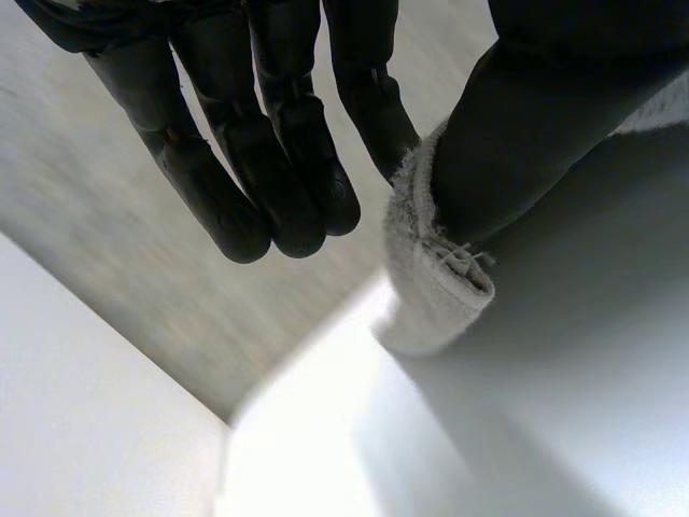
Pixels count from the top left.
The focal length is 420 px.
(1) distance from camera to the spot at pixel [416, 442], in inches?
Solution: Approximately 12 in.
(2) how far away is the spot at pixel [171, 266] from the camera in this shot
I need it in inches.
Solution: Close to 22 in.
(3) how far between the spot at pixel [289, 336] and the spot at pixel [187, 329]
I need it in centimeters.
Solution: approx 14 cm
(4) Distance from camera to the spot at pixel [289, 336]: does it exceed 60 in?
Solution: Nope.
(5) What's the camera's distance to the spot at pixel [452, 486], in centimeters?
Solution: 24 cm, roughly.
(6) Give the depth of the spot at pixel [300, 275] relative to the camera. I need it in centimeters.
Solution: 60 cm or so.
